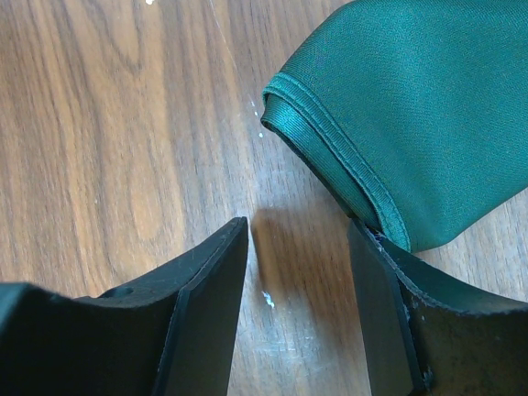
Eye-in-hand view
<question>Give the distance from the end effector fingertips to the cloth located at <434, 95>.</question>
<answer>72 mm</answer>
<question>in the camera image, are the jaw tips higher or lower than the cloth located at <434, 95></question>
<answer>lower</answer>
